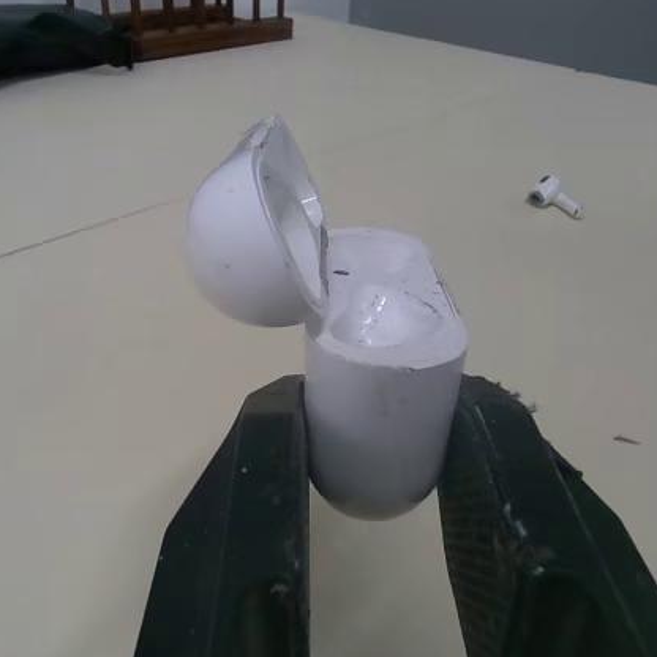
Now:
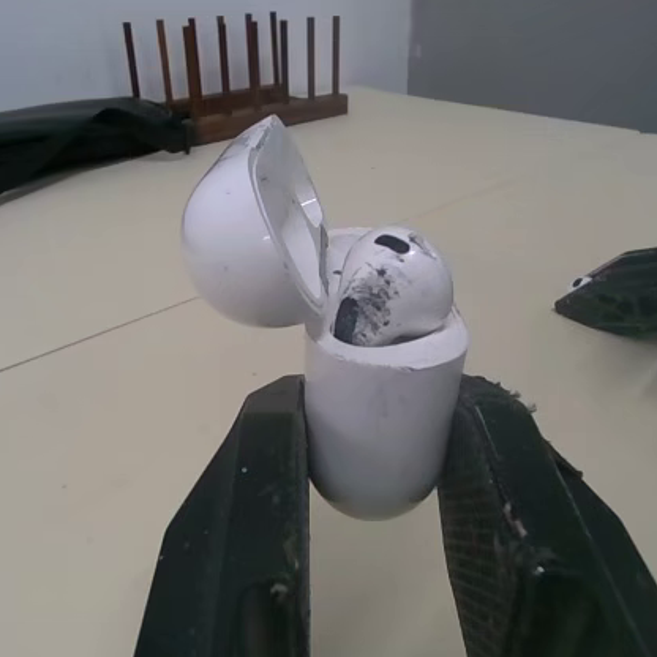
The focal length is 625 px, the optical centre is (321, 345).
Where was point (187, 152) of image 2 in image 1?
[130, 68]
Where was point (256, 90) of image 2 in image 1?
[200, 10]
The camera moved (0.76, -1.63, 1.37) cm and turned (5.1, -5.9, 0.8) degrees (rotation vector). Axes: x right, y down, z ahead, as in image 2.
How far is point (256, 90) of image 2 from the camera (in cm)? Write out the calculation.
Same point in image 1: (200, 10)
Lens distortion: small
Without the rotation = (200, 10) rotated by (-5.1, 5.9, -0.8) degrees = (265, 84)
Disparity in x = 265 − 256 = 9 px, too small to triangulate
Depth ≈ 65.2 cm
